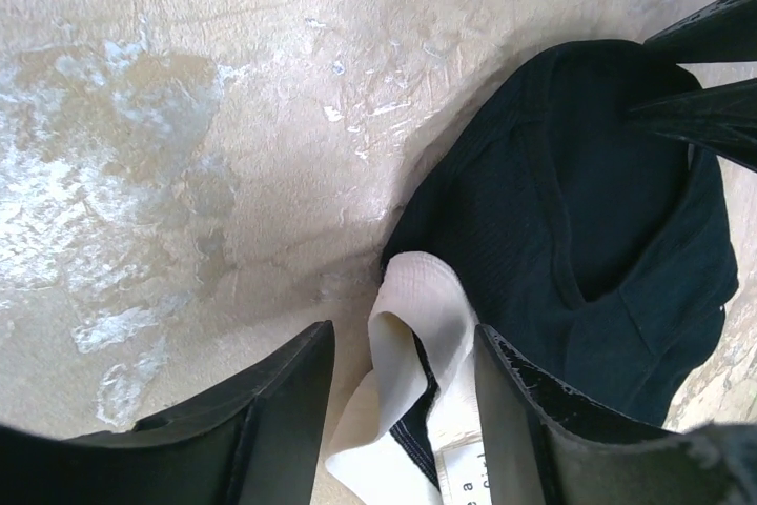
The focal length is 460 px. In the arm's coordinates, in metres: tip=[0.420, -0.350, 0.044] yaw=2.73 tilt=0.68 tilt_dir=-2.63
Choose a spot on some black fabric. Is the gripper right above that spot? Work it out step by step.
Black fabric: pixel (566, 207)
Going straight down, the gripper lands at: (400, 326)
Offset right in the image: about 0.071 m
Offset up in the image: about 0.033 m
Image right, in the arm's axes = (cos(yaw), sin(yaw)) = (cos(2.73), sin(2.73)) = (-0.916, 0.400)
Image up, in the arm's axes = (-sin(yaw), cos(yaw)) = (-0.400, -0.916)
Move = offset right * image right + offset up * image up = 0.071 * (-0.916, 0.400) + 0.033 * (-0.400, -0.916) = (-0.078, -0.002) m
Target = tip + move = (0.420, -0.350) + (-0.078, -0.002) = (0.342, -0.352) m
Distance to move = sqrt((-0.078)^2 + (-0.002)^2) = 0.078 m
Lined up (within 0.02 m)? 0.078 >= 0.02, so no
